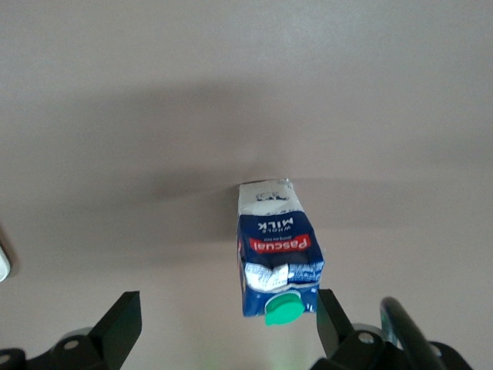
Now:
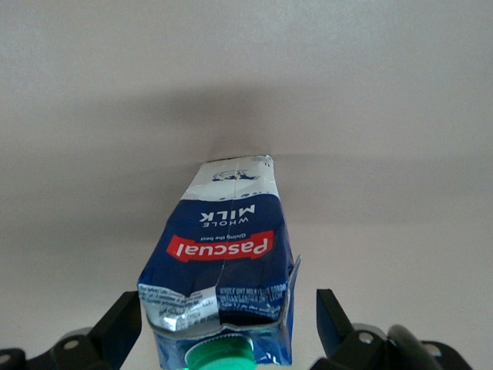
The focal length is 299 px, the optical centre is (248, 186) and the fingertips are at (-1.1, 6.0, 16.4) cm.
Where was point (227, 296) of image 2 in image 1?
[293, 268]
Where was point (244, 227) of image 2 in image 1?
[289, 232]
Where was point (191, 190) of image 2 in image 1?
[244, 208]
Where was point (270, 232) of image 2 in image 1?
[306, 235]
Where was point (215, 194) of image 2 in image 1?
[262, 211]
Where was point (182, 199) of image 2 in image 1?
[241, 214]
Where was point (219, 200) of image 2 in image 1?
[267, 215]
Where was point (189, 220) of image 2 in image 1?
[252, 228]
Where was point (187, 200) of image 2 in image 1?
[245, 214]
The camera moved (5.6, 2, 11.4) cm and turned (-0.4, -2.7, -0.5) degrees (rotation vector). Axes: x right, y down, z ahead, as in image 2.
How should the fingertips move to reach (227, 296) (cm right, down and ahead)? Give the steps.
Match in image 1: (293, 268)
Lens distortion: small
With the camera's turn undone = (293, 268) rotated by (0.4, 2.7, 0.5) degrees = (307, 267)
Parallax in x = 307 − 227 = 80 px
Pixels from centre = 307 − 248 = 59 px
Depth = (focal length × move right − pixels from centre × move ahead) ÷ parallax = (299 × 5.6 − 59 × 11.4) ÷ 80 = (1674.4 − 672.6) ÷ 80 = 1001.8 ÷ 80 = 12.5 cm
Right of the camera = (x − centre x) × depth ÷ focal length = (227 − 248) × 12.5 ÷ 299 = -0.9 cm
Down from the camera = (y − centre y) × depth ÷ focal length = (296 − 186) × 12.5 ÷ 299 = 4.6 cm
Offset = (right, down, depth) − fingertips = (-0.9, 4.6, 12.5) − (-1.1, 6.0, 16.4) = (0.2, -1.4, -3.9) cm
Between the fingers? maybe
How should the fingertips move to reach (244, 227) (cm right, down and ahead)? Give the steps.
Match in image 1: (289, 232)
Lens distortion: small
With the camera's turn undone = (289, 232) rotated by (0.4, 2.7, 0.5) degrees = (303, 231)
Parallax in x = 303 − 244 = 59 px
Pixels from centre = 303 − 248 = 55 px
Depth = (focal length × move right − pixels from centre × move ahead) ÷ parallax = (299 × 5.6 − 55 × 11.4) ÷ 59 = (1674.4 − 627) ÷ 59 = 1047.4 ÷ 59 = 17.8 cm
Right of the camera = (x − centre x) × depth ÷ focal length = (244 − 248) × 17.8 ÷ 299 = -0.2 cm
Down from the camera = (y − centre y) × depth ÷ focal length = (227 − 186) × 17.8 ÷ 299 = 2.4 cm
Offset = (right, down, depth) − fingertips = (-0.2, 2.4, 17.8) − (-1.1, 6.0, 16.4) = (0.9, -3.6, 1.4) cm
Between the fingers? no
